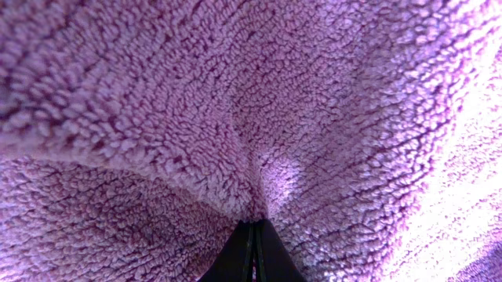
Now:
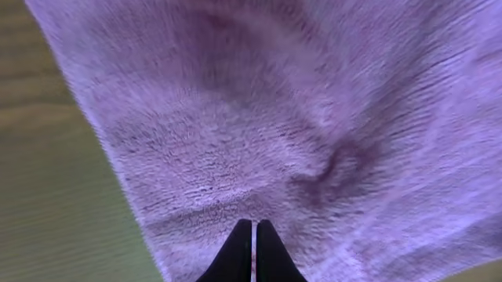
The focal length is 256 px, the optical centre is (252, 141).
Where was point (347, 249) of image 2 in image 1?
out of view
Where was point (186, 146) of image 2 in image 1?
out of view
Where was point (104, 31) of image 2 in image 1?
out of view
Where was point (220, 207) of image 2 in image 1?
out of view
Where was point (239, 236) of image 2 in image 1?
on the gripper
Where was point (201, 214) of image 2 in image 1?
out of view
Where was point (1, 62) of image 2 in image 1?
out of view
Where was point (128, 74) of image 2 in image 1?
out of view
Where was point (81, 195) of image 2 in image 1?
out of view
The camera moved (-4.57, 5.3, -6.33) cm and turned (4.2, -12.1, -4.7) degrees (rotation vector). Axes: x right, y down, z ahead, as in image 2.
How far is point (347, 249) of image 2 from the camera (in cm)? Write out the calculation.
Same point in image 1: out of view, so can't triangulate
Depth ≈ 17.6 cm
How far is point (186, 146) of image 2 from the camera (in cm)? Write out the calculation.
Same point in image 1: out of view, so can't triangulate
Depth ≈ 15.3 cm
